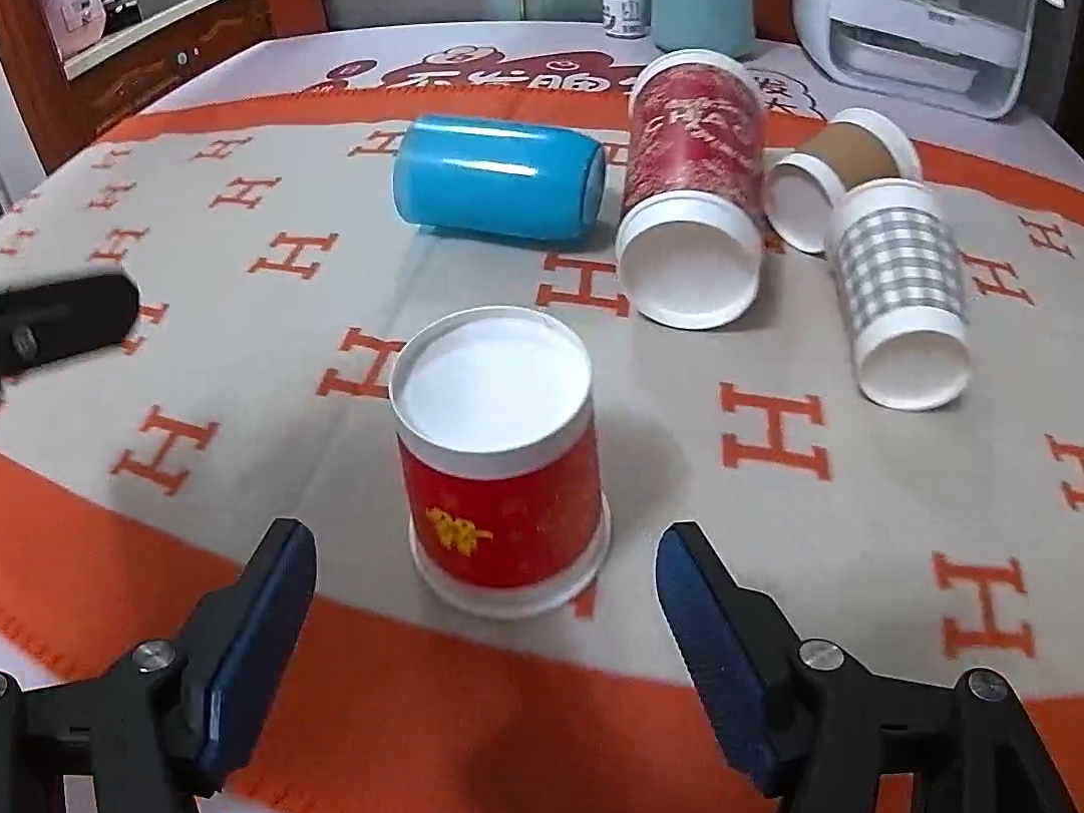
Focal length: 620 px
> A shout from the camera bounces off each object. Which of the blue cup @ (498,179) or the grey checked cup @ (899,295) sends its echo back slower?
The blue cup.
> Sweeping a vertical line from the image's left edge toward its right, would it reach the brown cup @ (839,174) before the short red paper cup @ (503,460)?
No.
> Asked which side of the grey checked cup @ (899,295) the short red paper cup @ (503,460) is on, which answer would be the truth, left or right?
Left.
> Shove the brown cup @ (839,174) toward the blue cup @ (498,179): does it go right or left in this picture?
Left.
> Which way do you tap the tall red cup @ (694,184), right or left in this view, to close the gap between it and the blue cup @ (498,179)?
Left.
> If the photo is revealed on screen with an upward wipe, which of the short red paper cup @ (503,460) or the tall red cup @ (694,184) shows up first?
The short red paper cup.
